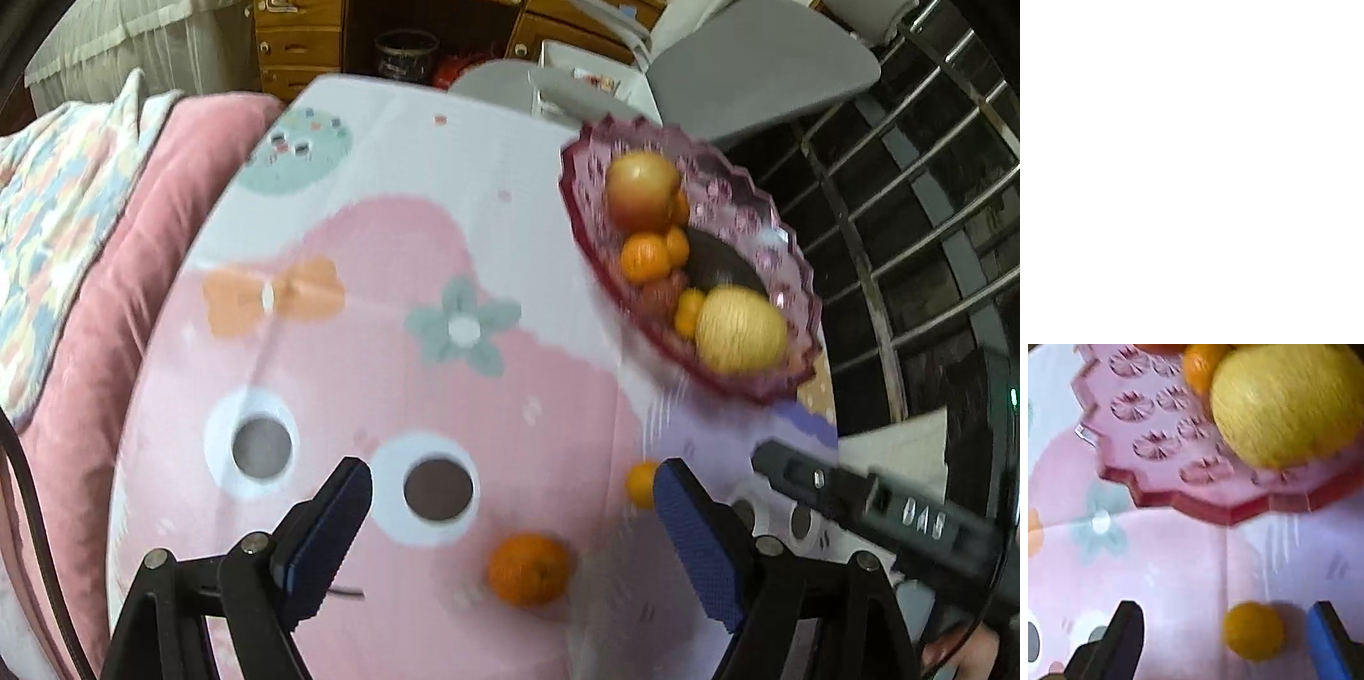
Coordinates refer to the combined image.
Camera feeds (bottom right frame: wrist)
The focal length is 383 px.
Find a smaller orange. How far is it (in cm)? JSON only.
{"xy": [1255, 631], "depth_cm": 19.0}
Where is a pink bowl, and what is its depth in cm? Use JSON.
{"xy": [1161, 430], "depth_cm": 23.5}
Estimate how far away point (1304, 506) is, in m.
0.15
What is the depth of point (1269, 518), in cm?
22.9
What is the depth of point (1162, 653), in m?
0.24
